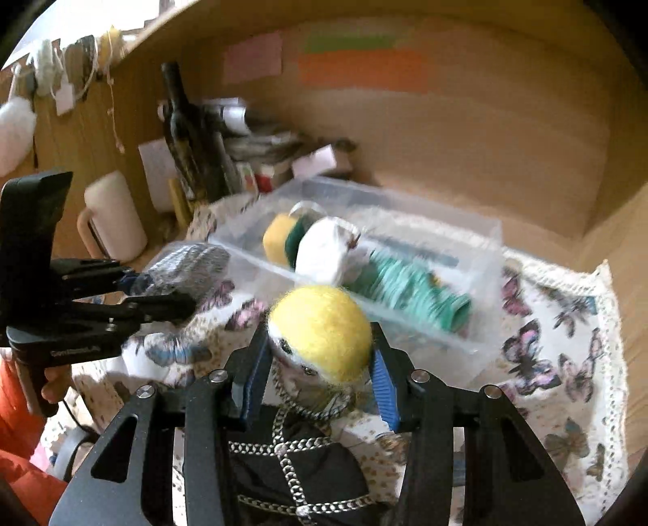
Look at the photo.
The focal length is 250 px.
Query: Which is nearer in depth, the surface at (x=355, y=70) or the surface at (x=275, y=235)? Answer in JSON.
Result: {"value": "surface at (x=275, y=235)"}
Query: Measure the surface at (x=355, y=70) to the surface at (x=337, y=279), straight line. Measure in cm. No need to be exact. Answer in JSON.
Result: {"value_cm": 32}
Query: How far away does the surface at (x=205, y=107) sit from the point where this was shot? Measure in cm. No need to be exact. Answer in JSON.
Result: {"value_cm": 29}
Query: What's the spatial distance between the surface at (x=518, y=362) and the surface at (x=275, y=235)? Measure in cm. No need to be exact. Answer in JSON.
Result: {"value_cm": 27}
Query: what is the distance from camera to the surface at (x=410, y=88) minus the distance to the surface at (x=518, y=362)
Measure in cm. No need to be exact. Answer in JSON.
Result: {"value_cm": 10}
Query: For my depth test, please say which of the surface at (x=337, y=279) and the surface at (x=454, y=342) is the farther object. Answer in JSON.
Result: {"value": "surface at (x=337, y=279)"}
